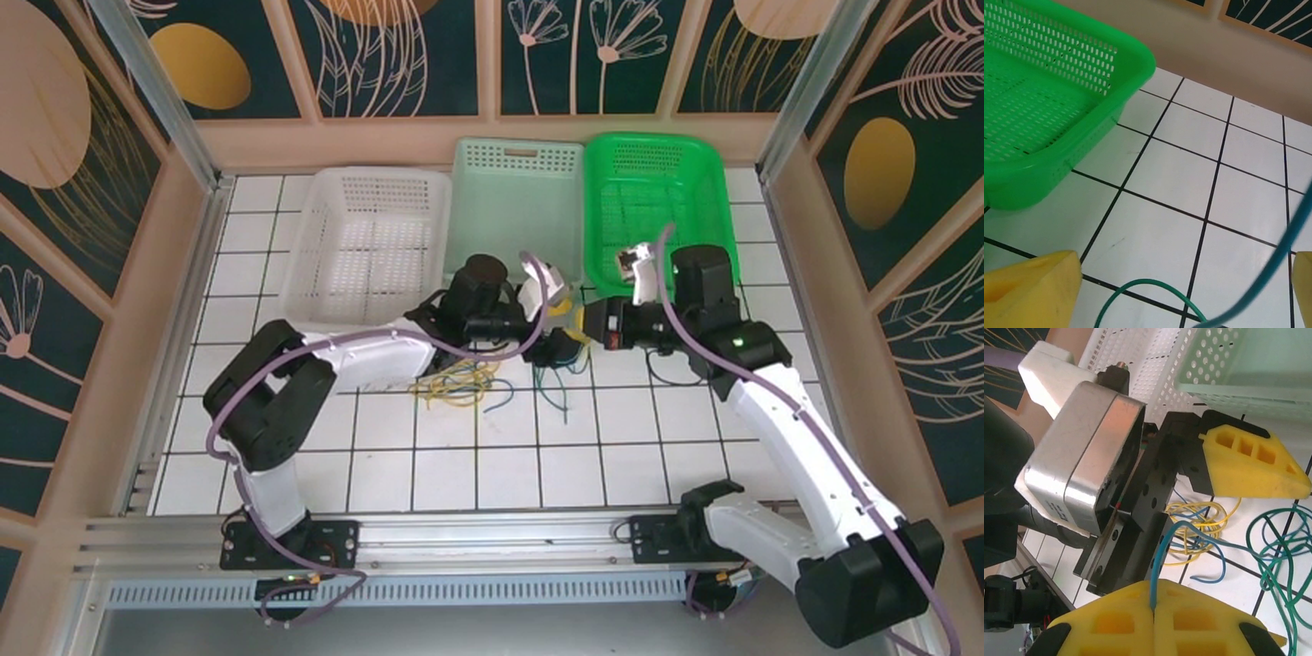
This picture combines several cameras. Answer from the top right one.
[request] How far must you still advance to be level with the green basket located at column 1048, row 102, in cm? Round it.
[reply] about 29 cm
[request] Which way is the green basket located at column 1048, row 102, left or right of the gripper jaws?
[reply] left
